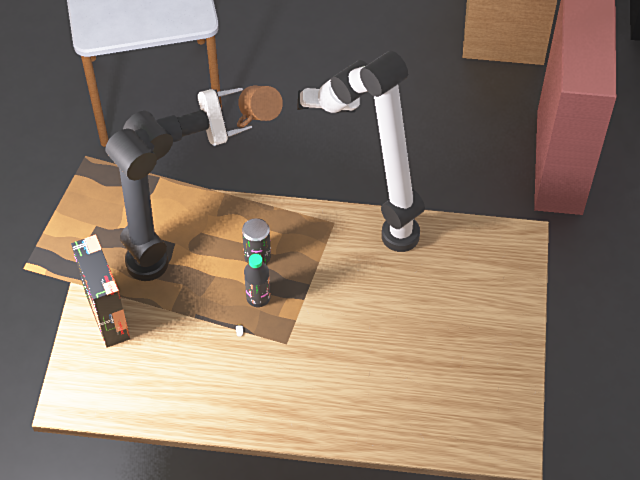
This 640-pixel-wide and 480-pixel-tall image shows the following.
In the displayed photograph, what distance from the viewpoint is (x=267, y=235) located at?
3.105 m

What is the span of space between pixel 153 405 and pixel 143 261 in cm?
34.9

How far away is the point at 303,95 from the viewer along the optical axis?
3090 millimetres

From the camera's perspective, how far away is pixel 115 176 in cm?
335.2

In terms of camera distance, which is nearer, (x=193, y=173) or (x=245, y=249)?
(x=245, y=249)

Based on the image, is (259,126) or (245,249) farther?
(259,126)

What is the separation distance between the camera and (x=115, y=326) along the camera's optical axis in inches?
118.45

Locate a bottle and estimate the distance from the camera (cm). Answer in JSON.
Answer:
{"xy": [257, 282], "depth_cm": 303.7}

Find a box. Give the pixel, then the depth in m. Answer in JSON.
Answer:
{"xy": [101, 291], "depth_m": 2.897}

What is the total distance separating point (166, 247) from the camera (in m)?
3.120

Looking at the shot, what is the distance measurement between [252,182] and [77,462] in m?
1.077

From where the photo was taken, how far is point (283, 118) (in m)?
4.328

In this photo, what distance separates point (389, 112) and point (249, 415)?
755 millimetres

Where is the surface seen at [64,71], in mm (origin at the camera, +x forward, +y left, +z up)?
(4447, 872, 575)

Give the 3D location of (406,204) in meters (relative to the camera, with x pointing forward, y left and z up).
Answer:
(3.098, -0.206, 0.084)

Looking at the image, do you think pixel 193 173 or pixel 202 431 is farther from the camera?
pixel 193 173

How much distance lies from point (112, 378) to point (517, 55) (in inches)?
80.90

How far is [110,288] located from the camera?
9.519 feet

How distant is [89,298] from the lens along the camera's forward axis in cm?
302.9
